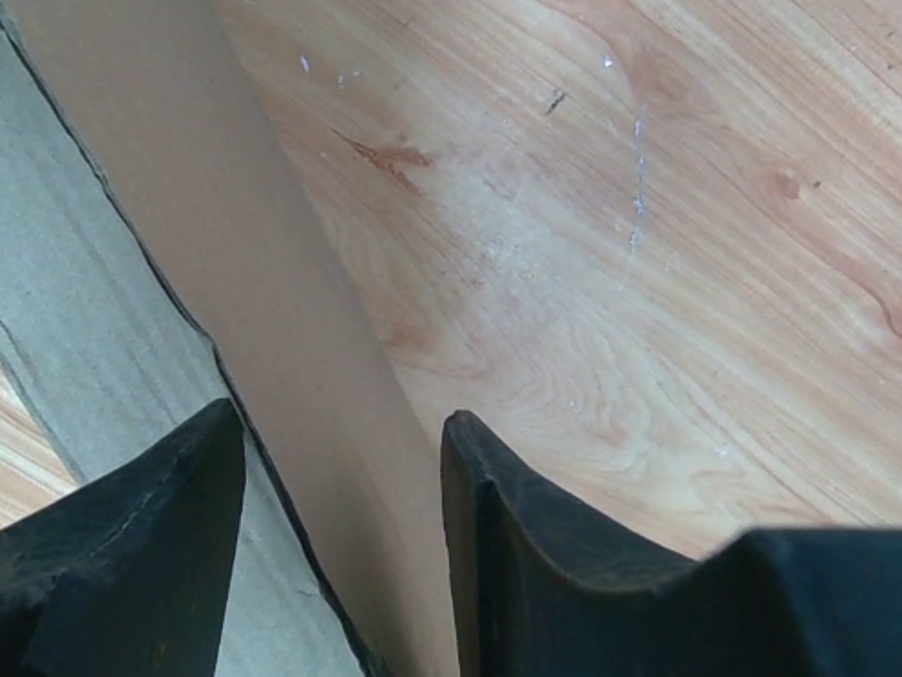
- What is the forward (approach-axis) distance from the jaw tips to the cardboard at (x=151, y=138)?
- approx. 4.0 cm
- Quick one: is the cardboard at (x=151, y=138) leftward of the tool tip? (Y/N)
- Y
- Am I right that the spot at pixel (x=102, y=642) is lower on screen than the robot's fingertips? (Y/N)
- Y
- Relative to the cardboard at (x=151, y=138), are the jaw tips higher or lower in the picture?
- lower
